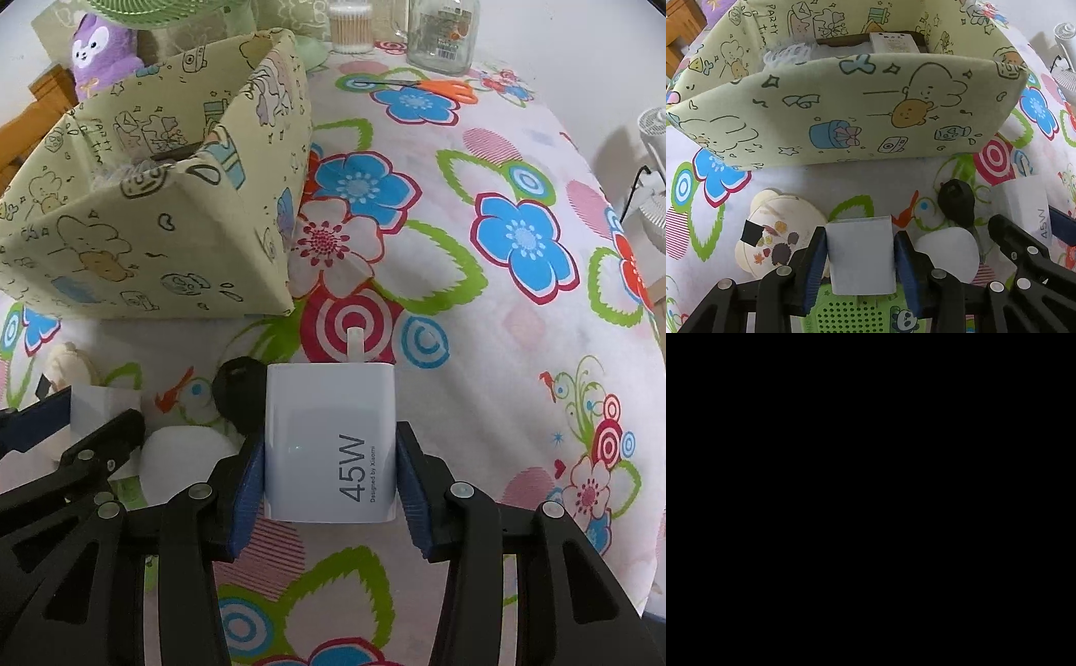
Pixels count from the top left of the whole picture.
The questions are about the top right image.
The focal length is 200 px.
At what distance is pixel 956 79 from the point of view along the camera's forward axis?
7.3 cm

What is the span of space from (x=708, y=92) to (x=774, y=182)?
0.101m

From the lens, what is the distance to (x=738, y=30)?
119mm

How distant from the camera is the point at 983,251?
0.137m

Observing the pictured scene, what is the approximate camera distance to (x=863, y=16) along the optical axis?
0.165 metres

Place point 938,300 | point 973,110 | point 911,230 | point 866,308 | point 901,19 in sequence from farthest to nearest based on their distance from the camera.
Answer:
point 901,19, point 911,230, point 866,308, point 973,110, point 938,300

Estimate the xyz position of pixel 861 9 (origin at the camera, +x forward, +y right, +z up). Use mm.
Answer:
(157, -7, 158)

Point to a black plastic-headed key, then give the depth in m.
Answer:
(955, 205), 0.145 m

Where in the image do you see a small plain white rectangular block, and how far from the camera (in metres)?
[862, 253], 0.103 metres

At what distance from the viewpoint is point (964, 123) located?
10.5 centimetres

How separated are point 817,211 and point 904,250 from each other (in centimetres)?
7.2

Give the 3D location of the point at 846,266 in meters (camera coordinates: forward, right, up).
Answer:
(0.103, -0.013, -0.056)

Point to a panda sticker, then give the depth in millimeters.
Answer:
(905,325), 110 millimeters

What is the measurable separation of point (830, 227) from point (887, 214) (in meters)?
0.052

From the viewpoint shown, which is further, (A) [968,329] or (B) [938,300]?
(A) [968,329]

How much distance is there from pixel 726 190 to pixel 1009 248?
22.4 centimetres

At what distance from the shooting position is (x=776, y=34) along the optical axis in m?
0.164

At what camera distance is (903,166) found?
0.159 metres

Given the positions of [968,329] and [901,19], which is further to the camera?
[901,19]

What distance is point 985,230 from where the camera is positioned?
143 mm
